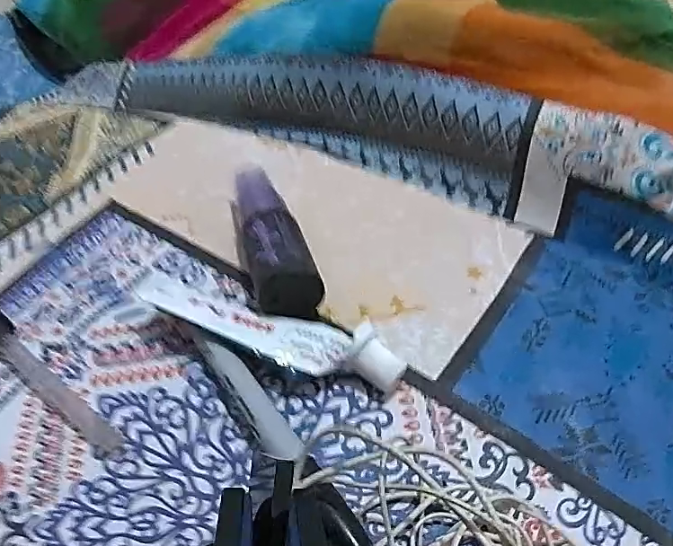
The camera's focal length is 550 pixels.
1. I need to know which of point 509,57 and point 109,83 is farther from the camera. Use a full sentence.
From the camera's viewpoint, the farther of point 509,57 and point 109,83 is point 109,83.
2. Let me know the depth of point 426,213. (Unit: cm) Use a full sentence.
Point 426,213 sits 25.3 cm from the camera.
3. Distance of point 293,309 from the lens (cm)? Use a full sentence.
Point 293,309 has a depth from the camera of 20.3 cm.
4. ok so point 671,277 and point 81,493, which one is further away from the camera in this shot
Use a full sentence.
Of point 671,277 and point 81,493, the one sitting further away is point 671,277.
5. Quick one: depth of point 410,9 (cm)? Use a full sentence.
The distance between the lens and point 410,9 is 33.7 cm.
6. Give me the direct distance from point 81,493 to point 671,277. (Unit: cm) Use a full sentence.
Measured in 3D, the distance from point 81,493 to point 671,277 is 28.7 cm.
